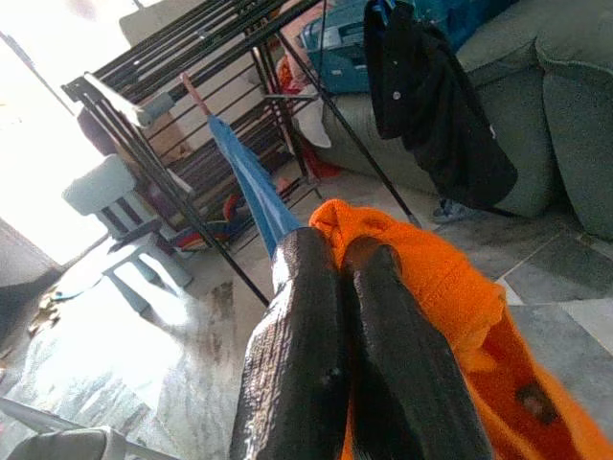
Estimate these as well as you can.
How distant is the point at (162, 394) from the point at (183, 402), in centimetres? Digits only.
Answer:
11.6
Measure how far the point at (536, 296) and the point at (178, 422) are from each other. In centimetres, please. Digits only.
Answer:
104.7
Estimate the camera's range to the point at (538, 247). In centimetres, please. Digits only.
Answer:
100.5
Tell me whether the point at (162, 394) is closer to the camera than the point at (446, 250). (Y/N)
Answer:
N
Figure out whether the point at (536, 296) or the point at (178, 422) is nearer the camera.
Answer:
point at (536, 296)
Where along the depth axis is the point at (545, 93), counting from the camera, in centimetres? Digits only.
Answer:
76.6
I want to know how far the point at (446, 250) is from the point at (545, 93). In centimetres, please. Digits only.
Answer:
84.4
